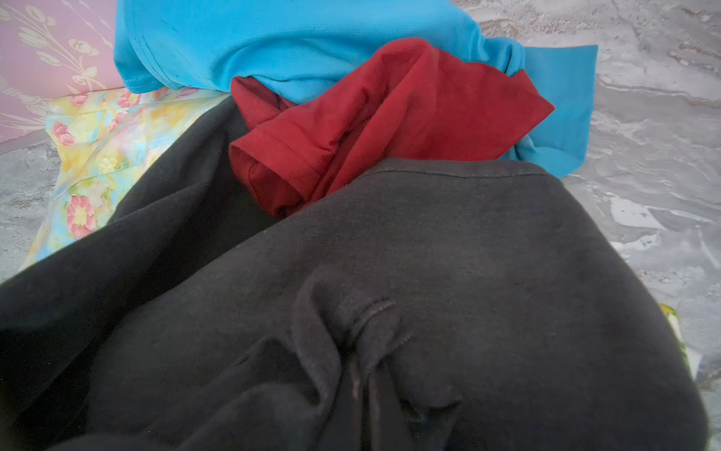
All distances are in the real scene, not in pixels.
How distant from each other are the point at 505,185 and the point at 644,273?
0.154m

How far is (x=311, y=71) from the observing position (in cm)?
20.4

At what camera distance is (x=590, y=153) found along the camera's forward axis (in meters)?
0.215

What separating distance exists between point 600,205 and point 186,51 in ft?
1.165

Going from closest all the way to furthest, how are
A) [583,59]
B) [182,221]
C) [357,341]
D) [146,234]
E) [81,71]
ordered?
[357,341] < [146,234] < [182,221] < [583,59] < [81,71]

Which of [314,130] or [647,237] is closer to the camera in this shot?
[314,130]

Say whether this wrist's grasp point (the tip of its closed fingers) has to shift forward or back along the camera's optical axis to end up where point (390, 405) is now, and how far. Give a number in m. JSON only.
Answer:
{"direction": "back", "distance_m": 0.027}

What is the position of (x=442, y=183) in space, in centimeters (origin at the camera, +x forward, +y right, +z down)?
(14.5, 4.6, -1.9)

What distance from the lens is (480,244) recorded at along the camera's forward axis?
0.410 ft

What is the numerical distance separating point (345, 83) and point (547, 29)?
0.217 meters

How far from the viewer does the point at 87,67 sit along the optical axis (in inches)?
13.27

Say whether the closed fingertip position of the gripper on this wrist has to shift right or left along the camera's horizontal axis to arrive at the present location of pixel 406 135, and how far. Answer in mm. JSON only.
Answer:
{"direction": "right", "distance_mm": 32}

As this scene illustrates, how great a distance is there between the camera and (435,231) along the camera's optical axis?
13.0 centimetres

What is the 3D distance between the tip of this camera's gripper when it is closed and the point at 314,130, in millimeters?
135

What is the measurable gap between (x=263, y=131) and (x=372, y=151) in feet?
0.246

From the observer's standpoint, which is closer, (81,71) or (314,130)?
(314,130)

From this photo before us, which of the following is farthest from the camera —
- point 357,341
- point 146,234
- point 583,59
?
point 583,59

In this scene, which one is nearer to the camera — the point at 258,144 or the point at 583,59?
the point at 258,144

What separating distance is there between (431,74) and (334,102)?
2.69 inches

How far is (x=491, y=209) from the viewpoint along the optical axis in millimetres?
135

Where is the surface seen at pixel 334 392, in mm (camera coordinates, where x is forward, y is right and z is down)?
(72, -8, 46)

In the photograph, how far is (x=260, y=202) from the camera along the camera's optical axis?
183 millimetres

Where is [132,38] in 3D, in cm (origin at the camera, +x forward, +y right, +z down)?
(21.0, -19.1, -14.0)

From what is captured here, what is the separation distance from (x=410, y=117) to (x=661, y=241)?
0.214 metres

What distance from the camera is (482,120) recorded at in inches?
7.74

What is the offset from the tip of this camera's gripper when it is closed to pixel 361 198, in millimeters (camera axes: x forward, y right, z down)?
(45, 1, -61)

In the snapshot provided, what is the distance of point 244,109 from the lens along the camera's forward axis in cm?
20.3
